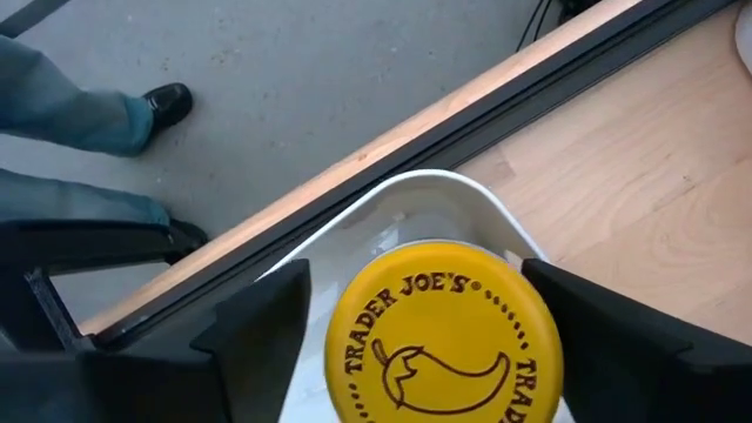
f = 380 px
I need to move sideways to line up with the yellow-lidded jar located at 442,333, and the move is 0.3 centimeters to the right.
